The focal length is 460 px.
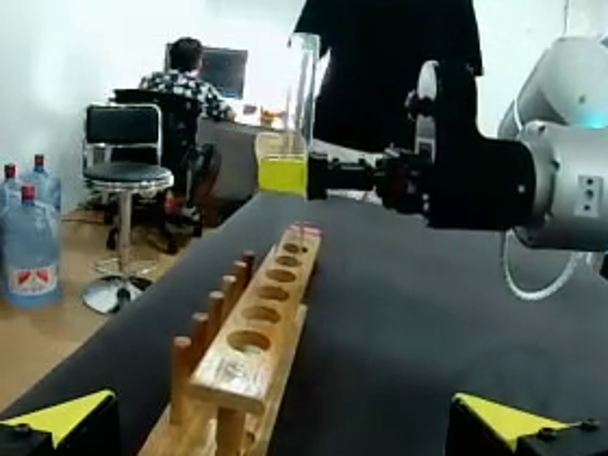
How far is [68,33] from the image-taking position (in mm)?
2130

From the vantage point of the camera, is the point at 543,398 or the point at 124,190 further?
the point at 124,190

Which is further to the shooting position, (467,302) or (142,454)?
(467,302)

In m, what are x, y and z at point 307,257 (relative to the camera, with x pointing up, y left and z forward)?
(-0.023, -0.003, 0.365)

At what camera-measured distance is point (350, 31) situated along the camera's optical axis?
1.075 meters

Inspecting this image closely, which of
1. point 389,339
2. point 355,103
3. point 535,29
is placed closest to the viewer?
point 389,339

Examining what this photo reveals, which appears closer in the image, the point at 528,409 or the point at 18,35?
the point at 528,409

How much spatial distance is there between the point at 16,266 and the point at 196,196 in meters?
1.212

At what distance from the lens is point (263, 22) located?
9.212 feet

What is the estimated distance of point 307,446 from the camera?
274 millimetres

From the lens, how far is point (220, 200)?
8.917 feet

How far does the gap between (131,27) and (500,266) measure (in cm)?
278.8

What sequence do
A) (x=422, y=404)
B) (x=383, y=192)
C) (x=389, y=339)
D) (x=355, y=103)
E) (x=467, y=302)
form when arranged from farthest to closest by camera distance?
(x=355, y=103) > (x=467, y=302) > (x=389, y=339) > (x=422, y=404) > (x=383, y=192)

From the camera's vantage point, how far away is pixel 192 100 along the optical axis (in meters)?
2.180

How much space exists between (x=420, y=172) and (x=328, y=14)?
3.075ft

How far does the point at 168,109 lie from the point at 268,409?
2110 mm

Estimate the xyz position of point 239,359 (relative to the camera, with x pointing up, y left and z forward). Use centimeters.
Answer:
(-6.4, 3.1, 21.7)

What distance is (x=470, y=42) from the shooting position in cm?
108.0

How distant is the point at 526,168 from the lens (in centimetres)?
28.7

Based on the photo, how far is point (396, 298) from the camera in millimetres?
532

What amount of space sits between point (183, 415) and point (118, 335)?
13.1 centimetres

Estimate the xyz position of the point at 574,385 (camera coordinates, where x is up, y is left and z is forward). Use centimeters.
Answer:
(-15.7, -27.5, 38.5)

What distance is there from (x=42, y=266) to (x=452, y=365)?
1.662m
